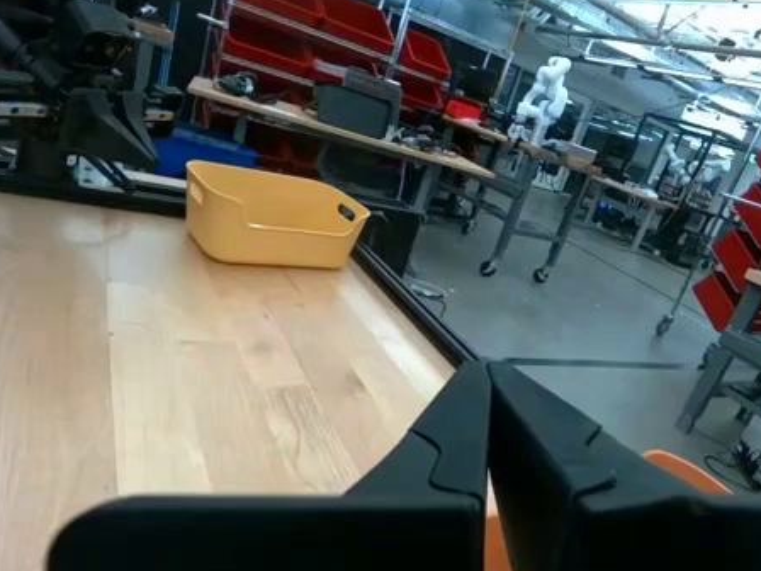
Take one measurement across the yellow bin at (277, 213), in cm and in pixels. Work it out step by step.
Actual span ~ 19.7 cm
Edge pixels: (187, 207), (358, 235)
Span in pixels = sqrt((358 - 187)**2 + (235 - 207)**2) = 173 px
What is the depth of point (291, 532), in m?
0.03
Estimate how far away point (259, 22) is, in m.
3.36
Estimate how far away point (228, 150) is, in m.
2.72
